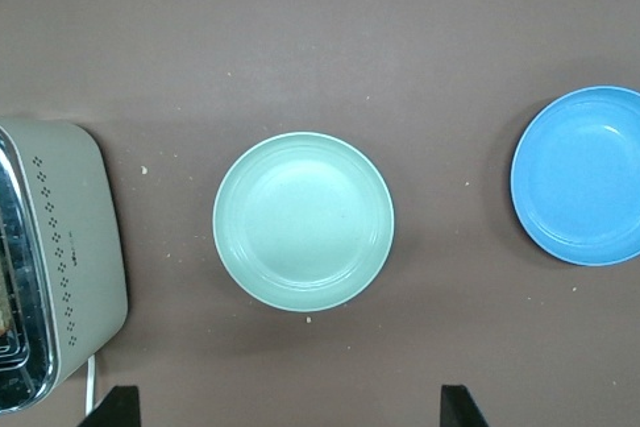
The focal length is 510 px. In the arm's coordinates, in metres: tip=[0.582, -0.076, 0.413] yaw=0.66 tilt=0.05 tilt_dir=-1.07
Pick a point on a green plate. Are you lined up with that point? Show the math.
Green plate: pixel (303, 204)
Spot straight below the gripper: (318, 209)
Gap right in the picture ≈ -0.016 m
Gap up in the picture ≈ 0.006 m
Picture right, in the arm's axes = (cos(yaw), sin(yaw)) = (cos(0.66), sin(0.66)) = (0.790, 0.613)
Picture up, in the arm's axes = (-sin(yaw), cos(yaw)) = (-0.613, 0.790)
Move = gap right * picture right + gap up * picture up = -0.016 * (0.790, 0.613) + 0.006 * (-0.613, 0.790) = (-0.016, -0.005) m
Target = tip + move = (0.582, -0.076) + (-0.016, -0.005) = (0.566, -0.081) m
Distance to move = sqrt((-0.016)^2 + (-0.005)^2) = 0.017 m
Lined up (within 0.02 m)? 0.017 < 0.02, so yes
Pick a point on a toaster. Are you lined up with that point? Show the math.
Toaster: pixel (37, 174)
Spot straight below the gripper: (318, 209)
Gap right in the picture ≈ -0.232 m
Gap up in the picture ≈ 0.056 m
Picture right, in the arm's axes = (cos(yaw), sin(yaw)) = (cos(0.66), sin(0.66)) = (0.790, 0.613)
Picture up, in the arm's axes = (-sin(yaw), cos(yaw)) = (-0.613, 0.790)
Move = gap right * picture right + gap up * picture up = -0.232 * (0.790, 0.613) + 0.056 * (-0.613, 0.790) = (-0.218, -0.098) m
Target = tip + move = (0.582, -0.076) + (-0.218, -0.098) = (0.364, -0.174) m
Distance to move = sqrt((-0.218)^2 + (-0.098)^2) = 0.239 m
Lined up (within 0.02 m)? 0.239 >= 0.02, so no
